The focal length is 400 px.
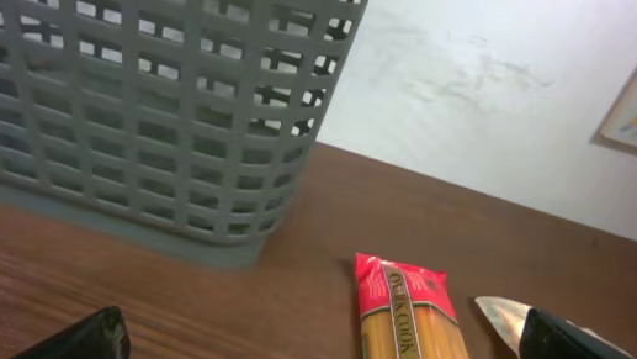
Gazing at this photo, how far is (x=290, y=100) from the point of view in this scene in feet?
0.822

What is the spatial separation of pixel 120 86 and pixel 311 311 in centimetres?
21.9

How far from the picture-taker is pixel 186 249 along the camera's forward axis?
331 mm

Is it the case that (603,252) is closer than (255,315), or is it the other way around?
(255,315)

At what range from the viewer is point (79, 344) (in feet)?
0.253

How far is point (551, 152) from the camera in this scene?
1.924 ft

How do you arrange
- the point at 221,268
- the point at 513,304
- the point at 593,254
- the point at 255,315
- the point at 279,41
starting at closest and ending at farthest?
the point at 279,41
the point at 255,315
the point at 221,268
the point at 513,304
the point at 593,254

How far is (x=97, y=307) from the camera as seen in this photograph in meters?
0.282

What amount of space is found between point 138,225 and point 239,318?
0.111 metres

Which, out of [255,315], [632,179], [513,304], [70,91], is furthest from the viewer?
[632,179]

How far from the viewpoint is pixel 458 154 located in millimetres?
611

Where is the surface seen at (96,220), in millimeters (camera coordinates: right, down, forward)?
(-181, 33, 328)

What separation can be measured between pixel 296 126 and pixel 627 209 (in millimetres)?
604

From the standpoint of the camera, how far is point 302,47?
0.748 feet

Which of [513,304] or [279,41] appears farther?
[513,304]

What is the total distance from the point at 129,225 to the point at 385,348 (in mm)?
220

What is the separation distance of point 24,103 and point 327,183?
0.335 m

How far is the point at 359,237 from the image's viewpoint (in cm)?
43.6

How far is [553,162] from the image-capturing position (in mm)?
593

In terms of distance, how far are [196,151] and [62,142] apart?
0.323 feet

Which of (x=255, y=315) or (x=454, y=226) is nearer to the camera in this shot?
(x=255, y=315)

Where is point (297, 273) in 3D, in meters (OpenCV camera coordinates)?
(-0.019, 0.085, 0.363)

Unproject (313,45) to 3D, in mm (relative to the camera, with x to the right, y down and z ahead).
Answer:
(-3, -77, 229)
